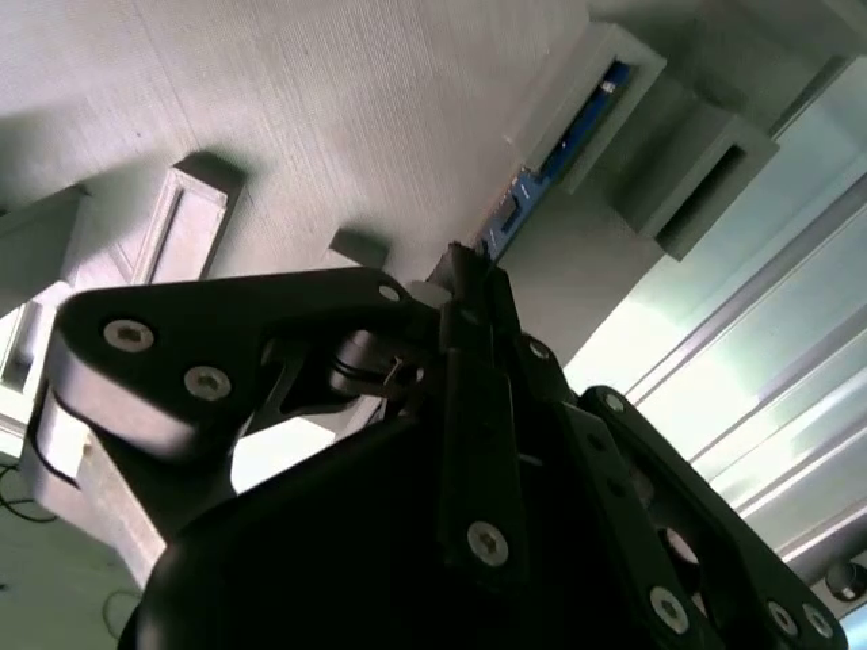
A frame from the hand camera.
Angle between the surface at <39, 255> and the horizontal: 81 deg
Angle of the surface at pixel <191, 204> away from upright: 85 deg
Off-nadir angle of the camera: 33 deg
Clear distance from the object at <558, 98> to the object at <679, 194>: 0.8 in
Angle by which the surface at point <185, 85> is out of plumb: 90 deg
